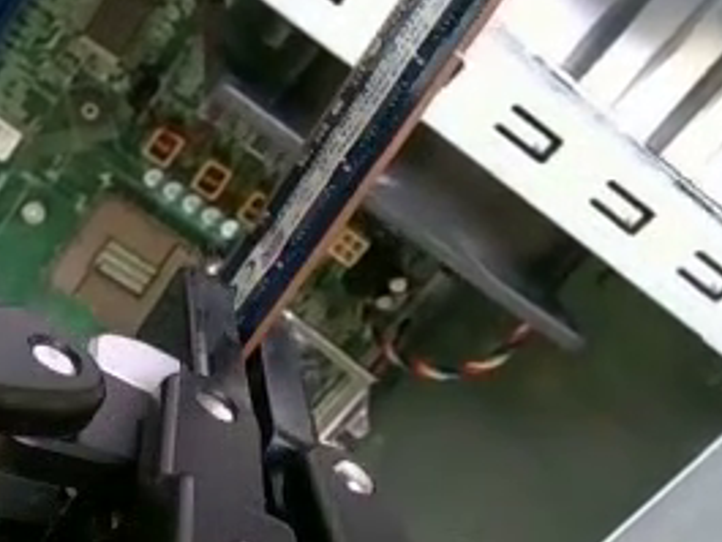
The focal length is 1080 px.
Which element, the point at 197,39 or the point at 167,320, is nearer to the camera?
the point at 167,320

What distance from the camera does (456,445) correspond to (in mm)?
318

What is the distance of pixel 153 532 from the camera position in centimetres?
9.2

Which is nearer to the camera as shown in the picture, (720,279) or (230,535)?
(230,535)

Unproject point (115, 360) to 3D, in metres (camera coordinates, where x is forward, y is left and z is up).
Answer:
(0.122, 0.028, -0.010)

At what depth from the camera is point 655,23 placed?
0.36 metres

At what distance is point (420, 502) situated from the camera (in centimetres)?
31.6

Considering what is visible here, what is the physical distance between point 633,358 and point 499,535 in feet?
0.18

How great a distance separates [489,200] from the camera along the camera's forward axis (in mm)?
211

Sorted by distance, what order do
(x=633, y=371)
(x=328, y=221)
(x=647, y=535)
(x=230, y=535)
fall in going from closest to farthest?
1. (x=230, y=535)
2. (x=328, y=221)
3. (x=647, y=535)
4. (x=633, y=371)

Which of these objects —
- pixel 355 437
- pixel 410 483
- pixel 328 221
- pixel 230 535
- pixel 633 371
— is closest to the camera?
pixel 230 535

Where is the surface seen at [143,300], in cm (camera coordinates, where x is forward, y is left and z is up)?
(36.2, 7.4, -1.0)

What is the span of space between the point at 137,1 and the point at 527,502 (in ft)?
0.59

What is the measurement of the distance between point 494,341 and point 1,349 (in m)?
0.25

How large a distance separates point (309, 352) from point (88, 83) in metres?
0.12

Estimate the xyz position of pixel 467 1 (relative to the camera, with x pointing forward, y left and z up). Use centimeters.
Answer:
(13.2, -1.2, 3.1)

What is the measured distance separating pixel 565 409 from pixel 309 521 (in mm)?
182

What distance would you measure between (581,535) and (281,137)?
0.398ft

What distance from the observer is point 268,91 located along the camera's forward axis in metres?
0.20

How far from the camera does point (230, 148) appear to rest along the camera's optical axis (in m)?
0.34

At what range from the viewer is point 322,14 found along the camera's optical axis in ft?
0.57

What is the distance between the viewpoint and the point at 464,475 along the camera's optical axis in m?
0.30

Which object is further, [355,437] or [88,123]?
[355,437]
